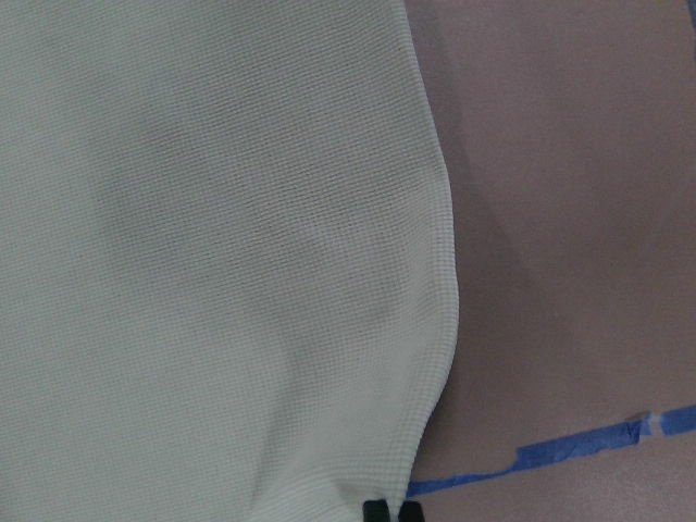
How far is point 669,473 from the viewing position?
210mm

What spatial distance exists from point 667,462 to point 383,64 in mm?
208

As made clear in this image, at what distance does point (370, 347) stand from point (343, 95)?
0.370 feet

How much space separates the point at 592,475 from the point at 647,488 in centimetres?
2.3

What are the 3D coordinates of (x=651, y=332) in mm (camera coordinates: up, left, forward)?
(-31, -127, 211)

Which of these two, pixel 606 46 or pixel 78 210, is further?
pixel 78 210

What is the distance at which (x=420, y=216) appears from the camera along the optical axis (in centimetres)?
21.8

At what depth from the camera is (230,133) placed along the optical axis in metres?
0.232

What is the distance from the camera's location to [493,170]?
0.717 ft

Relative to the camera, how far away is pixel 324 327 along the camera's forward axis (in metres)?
0.226

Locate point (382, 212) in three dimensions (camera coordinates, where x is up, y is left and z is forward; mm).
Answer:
(21, -14, 221)

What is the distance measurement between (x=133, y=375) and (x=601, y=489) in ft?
0.709

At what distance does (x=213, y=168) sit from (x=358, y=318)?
96 mm

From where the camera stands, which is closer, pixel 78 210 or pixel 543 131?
pixel 543 131

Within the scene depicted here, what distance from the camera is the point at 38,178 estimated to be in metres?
0.245

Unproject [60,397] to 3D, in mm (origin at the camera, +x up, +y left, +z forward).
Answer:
(-67, 141, 244)

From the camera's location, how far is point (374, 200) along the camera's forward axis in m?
0.221

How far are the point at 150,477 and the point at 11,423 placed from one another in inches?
3.03

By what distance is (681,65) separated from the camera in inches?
8.21

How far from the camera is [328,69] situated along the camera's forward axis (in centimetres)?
22.5

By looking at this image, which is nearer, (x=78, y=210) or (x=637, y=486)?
(x=637, y=486)
